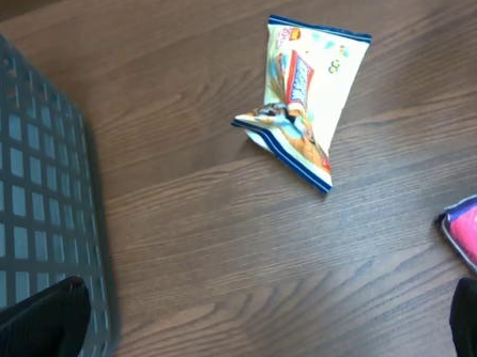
What's the lateral misalignment of the bag at x=303, y=98 relative to the jaws, in centimeters? Digits only. Use signs: + is right.
Answer:
+4.4
How far must the jaws travel forward to reach the level of the bag at x=303, y=98, in centimeters? Digits only.
Answer:
32.3
